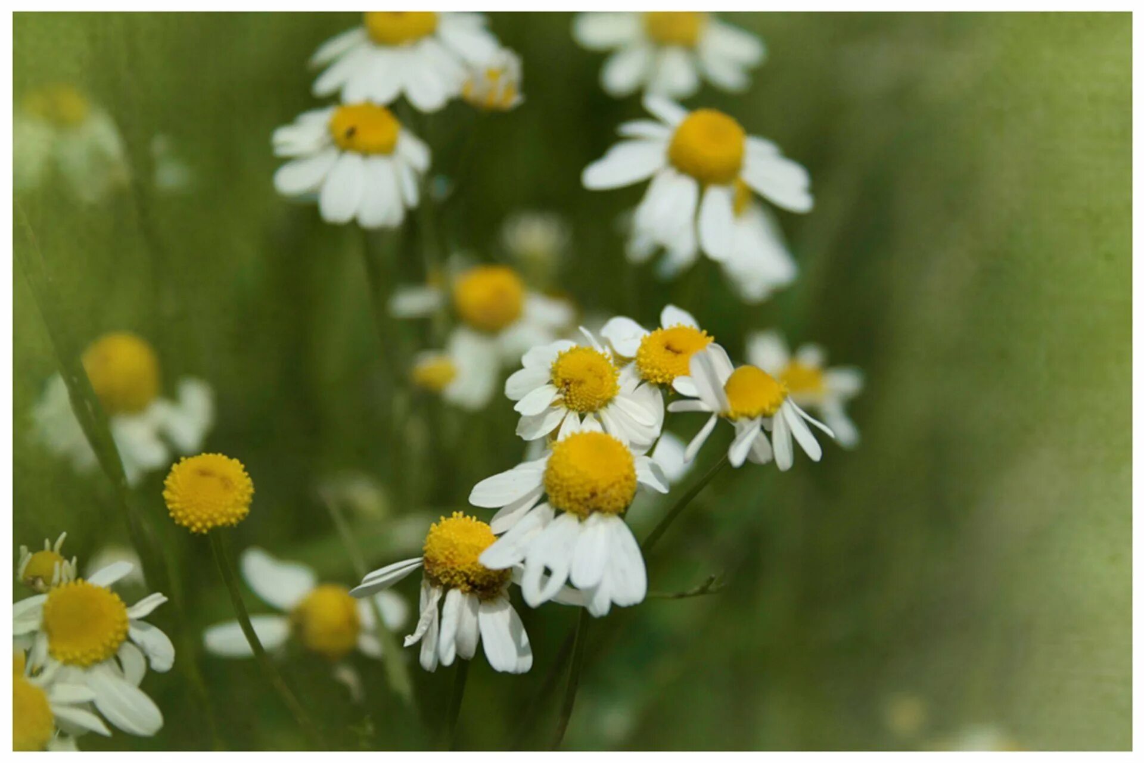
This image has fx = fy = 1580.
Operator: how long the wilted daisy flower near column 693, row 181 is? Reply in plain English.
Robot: 2.3 cm or so.
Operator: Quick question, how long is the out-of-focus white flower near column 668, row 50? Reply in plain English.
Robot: About 2.3 cm.
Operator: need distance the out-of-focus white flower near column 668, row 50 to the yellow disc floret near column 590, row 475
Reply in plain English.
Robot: I'd say 9.0 cm.
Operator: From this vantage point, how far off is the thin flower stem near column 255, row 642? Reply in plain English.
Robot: I'd estimate 12.5 cm.
